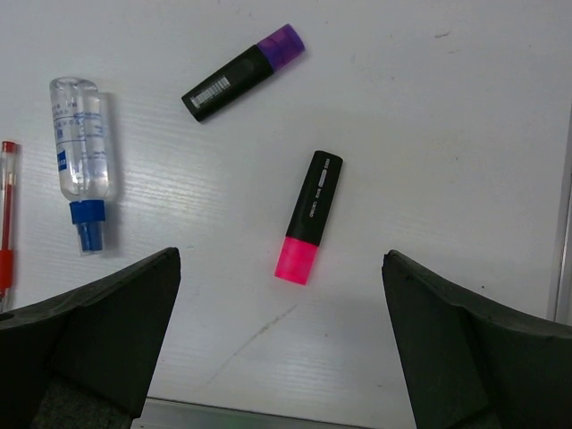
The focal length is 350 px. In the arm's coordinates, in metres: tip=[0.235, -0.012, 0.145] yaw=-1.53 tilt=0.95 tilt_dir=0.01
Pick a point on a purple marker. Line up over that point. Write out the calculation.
Purple marker: pixel (241, 72)
Going straight down, the gripper lands at: (279, 249)
Error right in the picture ≈ -0.031 m
Error up in the picture ≈ 0.136 m
Picture right, in the arm's axes = (cos(yaw), sin(yaw)) = (cos(-1.53), sin(-1.53)) = (0.041, -0.999)
Picture up, in the arm's axes = (-sin(yaw), cos(yaw)) = (0.999, 0.041)
Move = error right × picture right + error up × picture up = -0.031 × (0.041, -0.999) + 0.136 × (0.999, 0.041) = (0.135, 0.037) m
Target = tip + move = (0.235, -0.012) + (0.135, 0.037) = (0.370, 0.025) m
Distance to move = √(0.135² + 0.037²) = 0.140 m
Lined up before the move (within 0.02 m)? 0.140 ≥ 0.02, so no
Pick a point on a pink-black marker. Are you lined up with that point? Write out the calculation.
Pink-black marker: pixel (308, 218)
Going straight down, the gripper lands at: (279, 249)
Error right in the picture ≈ 0.021 m
Error up in the picture ≈ 0.023 m
Picture right, in the arm's axes = (cos(yaw), sin(yaw)) = (cos(-1.53), sin(-1.53)) = (0.041, -0.999)
Picture up, in the arm's axes = (-sin(yaw), cos(yaw)) = (0.999, 0.041)
Move = error right × picture right + error up × picture up = 0.021 × (0.041, -0.999) + 0.023 × (0.999, 0.041) = (0.024, -0.020) m
Target = tip + move = (0.235, -0.012) + (0.024, -0.020) = (0.259, -0.032) m
Distance to move = √(0.024² + (-0.020)²) = 0.031 m
Lined up (within 0.02 m)? 0.031 ≥ 0.02, so no
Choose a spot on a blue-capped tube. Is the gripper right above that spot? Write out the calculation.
Blue-capped tube: pixel (81, 134)
Going straight down, the gripper lands at: (279, 249)
Error right in the picture ≈ -0.145 m
Error up in the picture ≈ 0.082 m
Picture right, in the arm's axes = (cos(yaw), sin(yaw)) = (cos(-1.53), sin(-1.53)) = (0.041, -0.999)
Picture up, in the arm's axes = (-sin(yaw), cos(yaw)) = (0.999, 0.041)
Move = error right × picture right + error up × picture up = -0.145 × (0.041, -0.999) + 0.082 × (0.999, 0.041) = (0.076, 0.148) m
Target = tip + move = (0.235, -0.012) + (0.076, 0.148) = (0.311, 0.136) m
Distance to move = √(0.076² + 0.148²) = 0.166 m
Lined up (within 0.02 m)? 0.166 ≥ 0.02, so no
